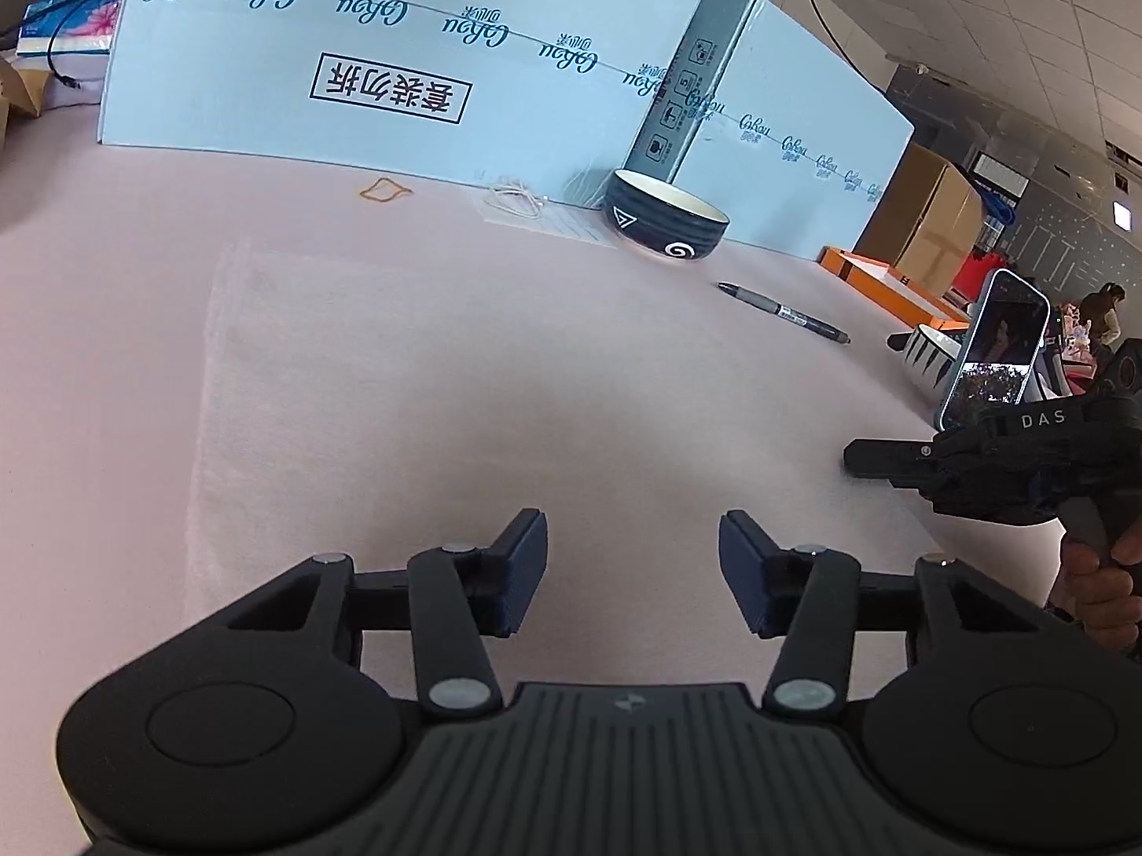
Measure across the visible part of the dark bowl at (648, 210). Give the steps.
True span ≈ 10.4 cm
Edge pixels: (607, 190), (716, 244)
Apparent span = √((716 − 607)² + (244 − 190)²) = 122 px
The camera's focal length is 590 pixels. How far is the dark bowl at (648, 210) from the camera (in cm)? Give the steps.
Distance = focal length × true span / apparent span = 590 × 10.4 / 122 = 50.3 cm
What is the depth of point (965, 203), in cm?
111.7
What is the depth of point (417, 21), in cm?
36.3
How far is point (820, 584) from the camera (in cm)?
9.0
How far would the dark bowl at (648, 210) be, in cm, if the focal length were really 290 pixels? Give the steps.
Distance = focal length × true span / apparent span = 290 × 10.4 / 122 = 24.7 cm
